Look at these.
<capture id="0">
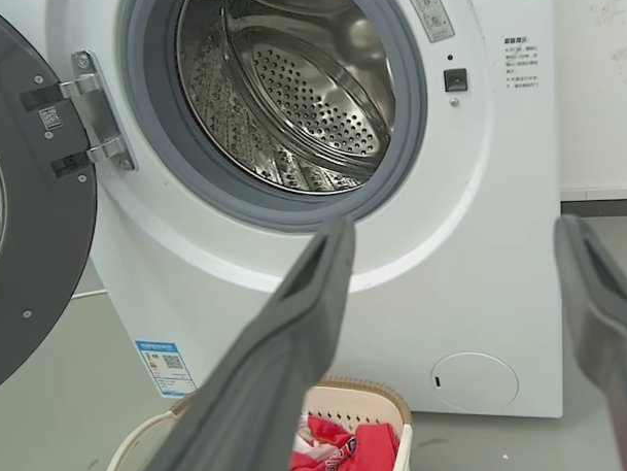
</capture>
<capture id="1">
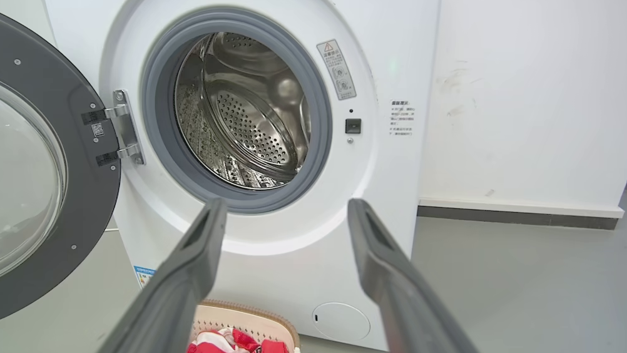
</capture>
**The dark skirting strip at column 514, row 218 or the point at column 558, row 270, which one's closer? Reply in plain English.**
Looks like the point at column 558, row 270.

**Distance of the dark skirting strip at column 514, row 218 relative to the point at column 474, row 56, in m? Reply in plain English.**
0.537 m

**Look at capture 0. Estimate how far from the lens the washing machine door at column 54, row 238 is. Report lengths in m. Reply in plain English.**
0.627 m, roughly.

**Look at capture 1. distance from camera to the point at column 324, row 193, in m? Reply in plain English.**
Estimated at 0.521 m.

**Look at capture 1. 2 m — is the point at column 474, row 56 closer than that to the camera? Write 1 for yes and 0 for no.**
1

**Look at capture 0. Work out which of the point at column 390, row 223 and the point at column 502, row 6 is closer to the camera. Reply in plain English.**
The point at column 502, row 6, it seems.

